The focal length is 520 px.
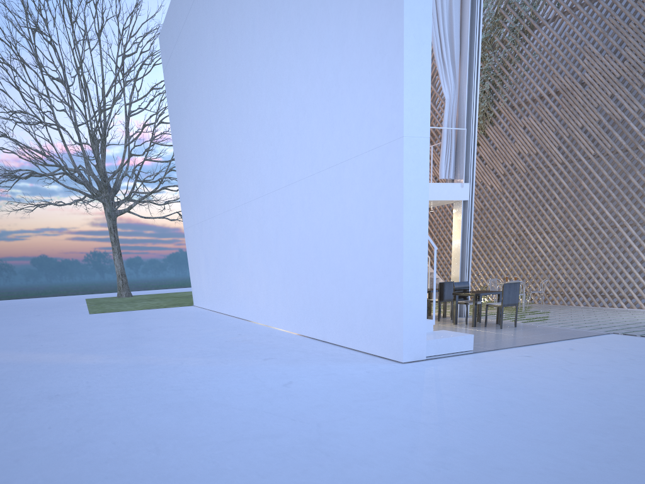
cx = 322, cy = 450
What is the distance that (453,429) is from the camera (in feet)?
7.27

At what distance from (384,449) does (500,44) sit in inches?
288

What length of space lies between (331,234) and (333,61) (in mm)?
1150

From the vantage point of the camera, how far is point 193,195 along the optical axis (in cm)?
849

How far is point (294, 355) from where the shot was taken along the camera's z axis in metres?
4.20

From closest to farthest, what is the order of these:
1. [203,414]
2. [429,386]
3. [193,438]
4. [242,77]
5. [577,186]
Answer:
[193,438]
[203,414]
[429,386]
[242,77]
[577,186]

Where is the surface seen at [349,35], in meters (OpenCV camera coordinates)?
(0.18, -2.78, 3.48)

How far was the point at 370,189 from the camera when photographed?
3.60 m

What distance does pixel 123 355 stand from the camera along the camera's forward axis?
182 inches

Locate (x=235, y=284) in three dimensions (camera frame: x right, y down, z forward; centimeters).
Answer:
(-120, -229, 716)

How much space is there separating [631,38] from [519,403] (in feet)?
17.9

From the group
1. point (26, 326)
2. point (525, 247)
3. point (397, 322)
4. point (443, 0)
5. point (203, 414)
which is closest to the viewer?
point (203, 414)

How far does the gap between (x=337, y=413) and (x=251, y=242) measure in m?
4.41

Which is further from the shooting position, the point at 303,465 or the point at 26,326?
the point at 26,326

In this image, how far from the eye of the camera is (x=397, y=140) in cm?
321

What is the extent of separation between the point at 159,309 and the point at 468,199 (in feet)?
20.4

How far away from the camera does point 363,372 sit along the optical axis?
3414 mm

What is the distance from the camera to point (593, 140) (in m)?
6.03

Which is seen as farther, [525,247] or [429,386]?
[525,247]

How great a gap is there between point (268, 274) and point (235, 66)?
218cm

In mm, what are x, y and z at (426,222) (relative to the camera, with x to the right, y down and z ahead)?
(679, -1487, 3377)

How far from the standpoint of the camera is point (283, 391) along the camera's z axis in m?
3.03

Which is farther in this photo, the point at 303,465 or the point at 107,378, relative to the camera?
the point at 107,378
